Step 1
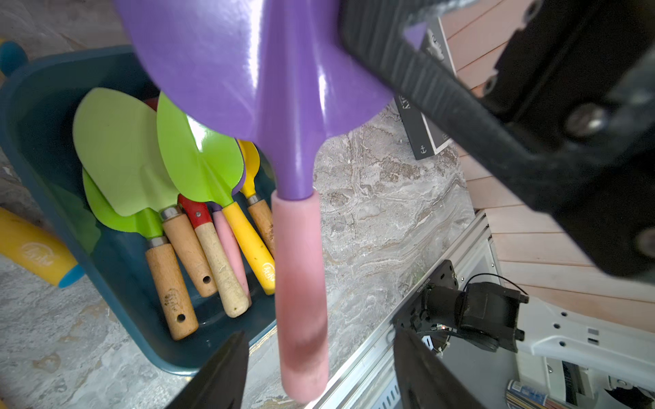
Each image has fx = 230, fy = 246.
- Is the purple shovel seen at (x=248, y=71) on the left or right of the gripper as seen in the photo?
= left
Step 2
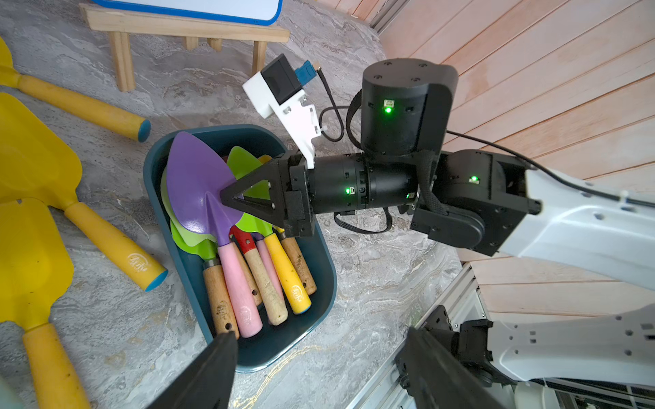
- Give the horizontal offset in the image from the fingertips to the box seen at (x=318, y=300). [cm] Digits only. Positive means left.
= +0.4
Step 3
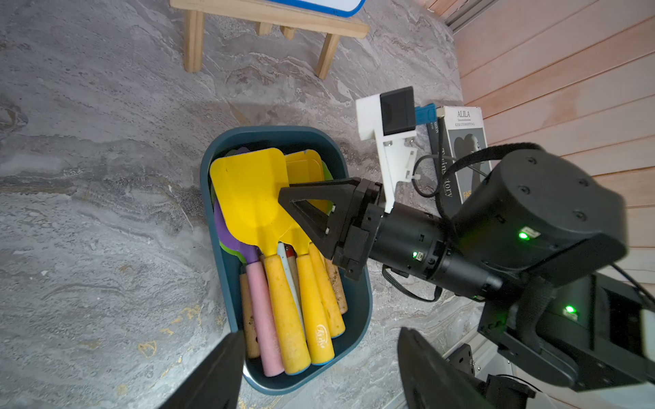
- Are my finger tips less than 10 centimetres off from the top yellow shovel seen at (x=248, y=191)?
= no
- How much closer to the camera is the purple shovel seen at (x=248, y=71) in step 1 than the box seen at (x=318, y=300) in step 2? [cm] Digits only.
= 24.1
